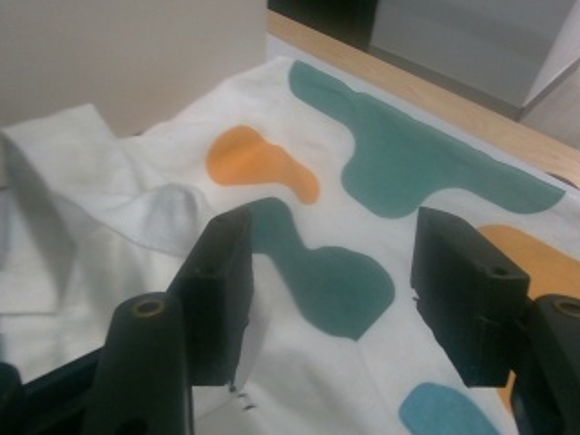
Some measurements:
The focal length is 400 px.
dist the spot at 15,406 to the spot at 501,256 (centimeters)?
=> Around 8.5 cm, point to point.
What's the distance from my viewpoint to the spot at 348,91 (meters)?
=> I'd say 0.308 m.
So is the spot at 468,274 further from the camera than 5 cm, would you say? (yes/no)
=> yes
